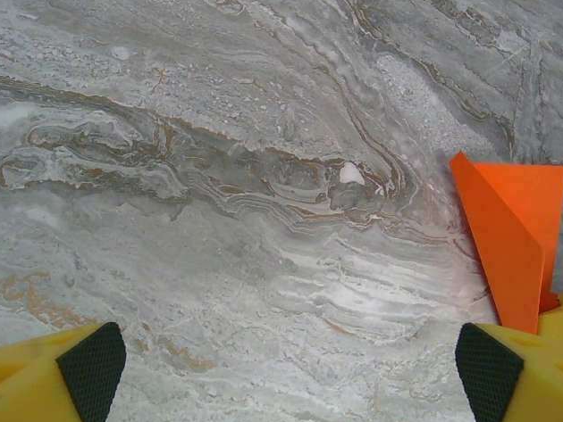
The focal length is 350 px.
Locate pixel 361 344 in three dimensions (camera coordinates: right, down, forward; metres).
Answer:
(0.054, 0.091, 0.236)

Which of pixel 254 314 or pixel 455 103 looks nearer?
pixel 254 314

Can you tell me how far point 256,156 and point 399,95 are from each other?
152mm

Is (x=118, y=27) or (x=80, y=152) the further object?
(x=118, y=27)

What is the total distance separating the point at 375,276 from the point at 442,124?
163mm

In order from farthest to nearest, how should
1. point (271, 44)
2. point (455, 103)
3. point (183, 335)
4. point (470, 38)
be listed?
point (470, 38)
point (455, 103)
point (271, 44)
point (183, 335)

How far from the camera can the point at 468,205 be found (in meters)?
0.284

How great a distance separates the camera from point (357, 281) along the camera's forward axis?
0.811ft

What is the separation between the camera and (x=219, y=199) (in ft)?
0.747

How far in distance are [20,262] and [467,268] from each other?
1.012ft

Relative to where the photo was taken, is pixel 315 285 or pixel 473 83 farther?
pixel 473 83

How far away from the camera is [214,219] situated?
0.224 meters

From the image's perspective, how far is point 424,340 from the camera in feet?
0.835

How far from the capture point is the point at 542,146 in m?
0.363

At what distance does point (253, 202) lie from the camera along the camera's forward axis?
0.235 meters

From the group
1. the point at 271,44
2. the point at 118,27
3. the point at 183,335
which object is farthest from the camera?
the point at 271,44

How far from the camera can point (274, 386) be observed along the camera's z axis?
0.210 metres

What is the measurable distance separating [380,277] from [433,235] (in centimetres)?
6.5

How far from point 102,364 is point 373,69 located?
0.986 feet

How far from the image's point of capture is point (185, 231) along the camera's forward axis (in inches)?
8.48

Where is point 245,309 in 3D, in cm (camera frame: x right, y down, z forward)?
(-2.2, 6.1, 21.6)

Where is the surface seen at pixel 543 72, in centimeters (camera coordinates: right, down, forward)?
(30.4, -16.0, 39.9)

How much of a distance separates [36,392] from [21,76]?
0.692ft
